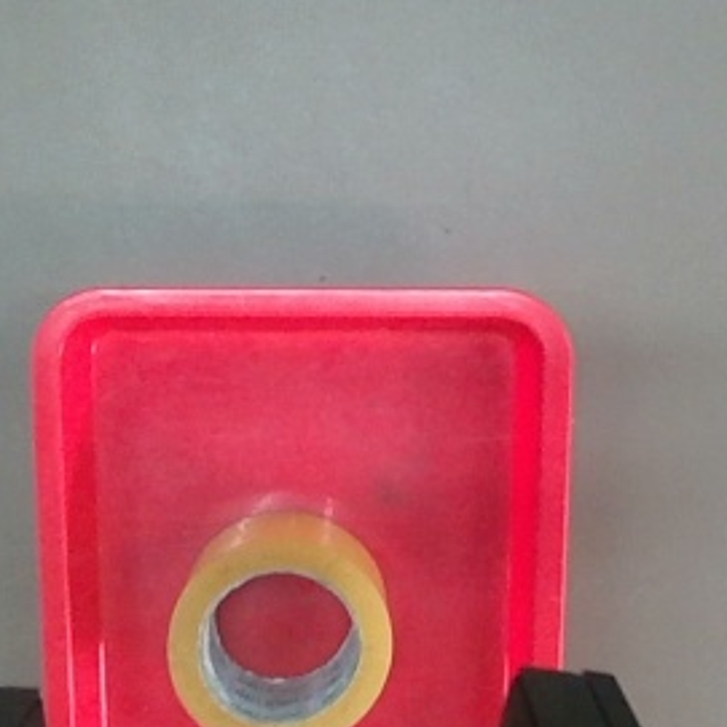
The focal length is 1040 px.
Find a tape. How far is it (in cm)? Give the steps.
Location: (250, 712)
Edges: (170, 634), (390, 634)
Apparent size = 390 - 170 = 220 px
Real size ≈ 10.7 cm
Distance = focal length * real size / apparent size = 1040 * 10.7 / 220 = 50.6 cm
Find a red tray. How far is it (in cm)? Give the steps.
Location: (226, 433)
Edges: (44, 602), (562, 602)
Apparent size = 562 - 44 = 518 px
Real size ≈ 26.3 cm
Distance = focal length * real size / apparent size = 1040 * 26.3 / 518 = 52.8 cm
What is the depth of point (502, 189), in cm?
52.6
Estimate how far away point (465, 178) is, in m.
0.526
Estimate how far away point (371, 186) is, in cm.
52.6
